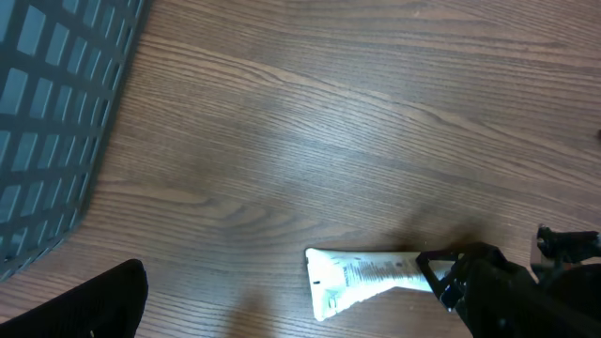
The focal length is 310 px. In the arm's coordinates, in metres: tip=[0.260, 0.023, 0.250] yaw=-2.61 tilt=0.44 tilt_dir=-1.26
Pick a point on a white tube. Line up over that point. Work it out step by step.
White tube: pixel (351, 276)
Where the gripper would land: (276, 193)
Gap right in the picture ≈ 0.086 m
Gap up in the picture ≈ -0.091 m
Picture right, in the arm's axes = (cos(yaw), sin(yaw)) = (cos(-2.61), sin(-2.61)) = (-0.862, -0.507)
Picture up, in the arm's axes = (-sin(yaw), cos(yaw)) = (0.507, -0.862)
Move = gap right × picture right + gap up × picture up = 0.086 × (-0.862, -0.507) + (-0.091) × (0.507, -0.862) = (-0.120, 0.035) m
Target = tip + move = (0.260, 0.023) + (-0.120, 0.035) = (0.140, 0.058) m
Length of the move = √((-0.120)² + 0.035²) = 0.125 m
Lined up already (within 0.02 m)? 0.125 ≥ 0.02, so no
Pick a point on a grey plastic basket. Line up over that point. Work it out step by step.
Grey plastic basket: pixel (69, 38)
Where the gripper would land: (276, 193)
Gap right in the picture ≈ -0.143 m
Gap up in the picture ≈ 0.116 m
Picture right, in the arm's axes = (cos(yaw), sin(yaw)) = (cos(-2.61), sin(-2.61)) = (-0.862, -0.507)
Picture up, in the arm's axes = (-sin(yaw), cos(yaw)) = (0.507, -0.862)
Move = gap right × picture right + gap up × picture up = -0.143 × (-0.862, -0.507) + 0.116 × (0.507, -0.862) = (0.182, -0.027) m
Target = tip + move = (0.260, 0.023) + (0.182, -0.027) = (0.442, -0.004) m
Length of the move = √(0.182² + (-0.027)²) = 0.184 m
Lined up already (within 0.02 m)? 0.184 ≥ 0.02, so no
